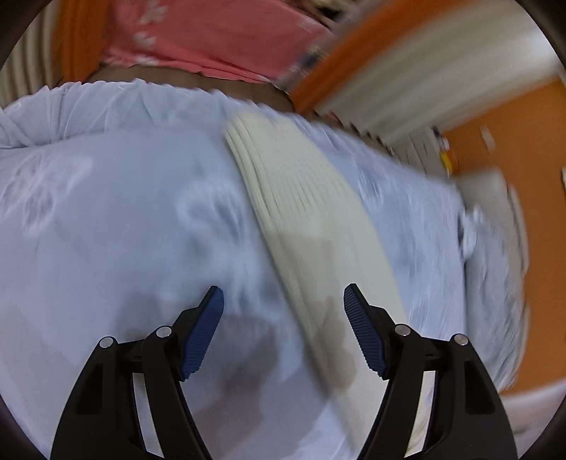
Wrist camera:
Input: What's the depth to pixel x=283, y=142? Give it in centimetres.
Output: 16.0 cm
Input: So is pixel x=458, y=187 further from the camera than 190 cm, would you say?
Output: nope
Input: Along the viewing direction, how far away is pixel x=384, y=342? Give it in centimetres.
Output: 6.8 cm
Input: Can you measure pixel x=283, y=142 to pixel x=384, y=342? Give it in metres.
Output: 0.148 m
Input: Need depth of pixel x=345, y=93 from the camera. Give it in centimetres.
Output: 89.1 cm
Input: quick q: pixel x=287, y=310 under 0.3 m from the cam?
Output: yep
